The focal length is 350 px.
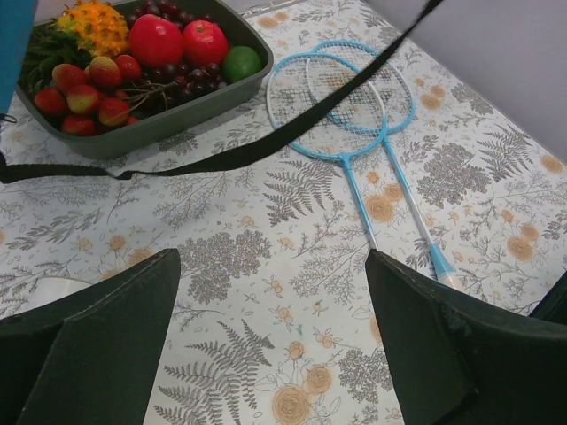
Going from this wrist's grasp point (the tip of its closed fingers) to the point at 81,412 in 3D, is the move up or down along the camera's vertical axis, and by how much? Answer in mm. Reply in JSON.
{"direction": "down", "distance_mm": 27}

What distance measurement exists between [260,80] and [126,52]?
0.667ft

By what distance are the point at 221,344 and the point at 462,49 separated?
73.9cm

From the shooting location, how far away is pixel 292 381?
0.379 m

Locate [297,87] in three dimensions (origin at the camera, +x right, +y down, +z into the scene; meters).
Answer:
(0.036, -0.226, 0.608)

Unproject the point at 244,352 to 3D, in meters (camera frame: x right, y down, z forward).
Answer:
(-0.036, 0.153, 0.386)

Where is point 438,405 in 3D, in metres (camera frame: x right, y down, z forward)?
(0.040, 0.047, 0.085)

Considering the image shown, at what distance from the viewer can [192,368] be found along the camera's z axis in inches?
14.58

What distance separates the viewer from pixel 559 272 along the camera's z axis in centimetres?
50.2

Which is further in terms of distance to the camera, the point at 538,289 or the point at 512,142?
the point at 512,142

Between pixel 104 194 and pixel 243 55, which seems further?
pixel 243 55

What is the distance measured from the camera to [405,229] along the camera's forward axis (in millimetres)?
498

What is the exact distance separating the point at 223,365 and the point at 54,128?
13.65 inches

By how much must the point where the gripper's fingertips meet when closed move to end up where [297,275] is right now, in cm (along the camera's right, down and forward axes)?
(2.7, 5.8, 29.0)

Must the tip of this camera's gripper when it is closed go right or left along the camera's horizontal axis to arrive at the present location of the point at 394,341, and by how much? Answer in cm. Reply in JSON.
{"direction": "right", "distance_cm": 4.1}

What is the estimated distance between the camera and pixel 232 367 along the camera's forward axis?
377mm

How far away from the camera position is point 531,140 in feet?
2.091

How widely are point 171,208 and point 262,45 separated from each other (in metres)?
0.302

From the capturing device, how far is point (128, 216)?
445 mm

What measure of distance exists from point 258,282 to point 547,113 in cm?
64.0

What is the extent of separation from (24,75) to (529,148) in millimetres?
815

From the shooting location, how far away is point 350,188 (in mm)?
520

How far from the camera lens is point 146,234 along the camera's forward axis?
0.437 m

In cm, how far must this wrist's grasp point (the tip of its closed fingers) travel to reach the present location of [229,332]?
27.5

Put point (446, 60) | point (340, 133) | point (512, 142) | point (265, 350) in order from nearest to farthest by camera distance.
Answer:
1. point (265, 350)
2. point (340, 133)
3. point (512, 142)
4. point (446, 60)

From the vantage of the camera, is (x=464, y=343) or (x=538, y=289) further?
(x=538, y=289)

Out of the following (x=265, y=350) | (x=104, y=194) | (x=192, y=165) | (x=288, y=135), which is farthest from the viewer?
(x=288, y=135)
